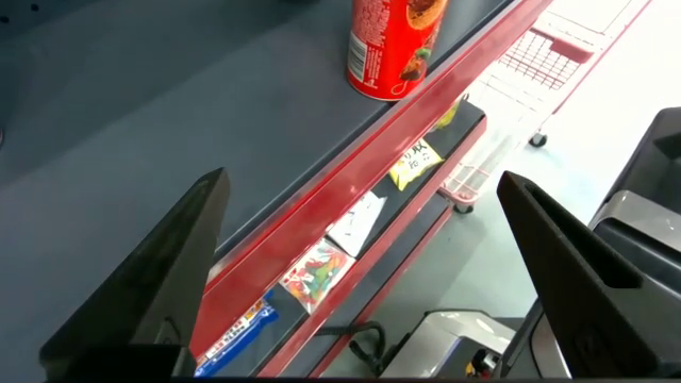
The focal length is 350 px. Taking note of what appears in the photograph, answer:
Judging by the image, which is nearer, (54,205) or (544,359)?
(54,205)

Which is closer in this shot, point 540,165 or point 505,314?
point 505,314

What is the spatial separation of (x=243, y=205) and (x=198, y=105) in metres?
0.102

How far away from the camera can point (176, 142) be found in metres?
0.251

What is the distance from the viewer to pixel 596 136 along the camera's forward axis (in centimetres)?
158.6

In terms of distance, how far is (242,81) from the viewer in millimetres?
286

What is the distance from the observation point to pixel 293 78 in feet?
0.949

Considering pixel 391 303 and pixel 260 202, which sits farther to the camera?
pixel 391 303

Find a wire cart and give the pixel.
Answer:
[533,53]

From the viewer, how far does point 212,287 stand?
7.82 inches

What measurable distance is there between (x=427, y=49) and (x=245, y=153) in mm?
155

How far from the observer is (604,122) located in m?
1.637

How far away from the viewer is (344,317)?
0.978 m

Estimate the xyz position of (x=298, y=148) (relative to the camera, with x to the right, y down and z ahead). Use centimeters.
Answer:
(-3.0, -3.6, 25.0)

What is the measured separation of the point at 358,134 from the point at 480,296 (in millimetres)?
1075

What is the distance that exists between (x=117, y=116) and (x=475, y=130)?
0.759 metres

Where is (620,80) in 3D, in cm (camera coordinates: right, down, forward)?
(147.3, -62.0, 181.4)

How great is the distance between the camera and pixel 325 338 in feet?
3.100
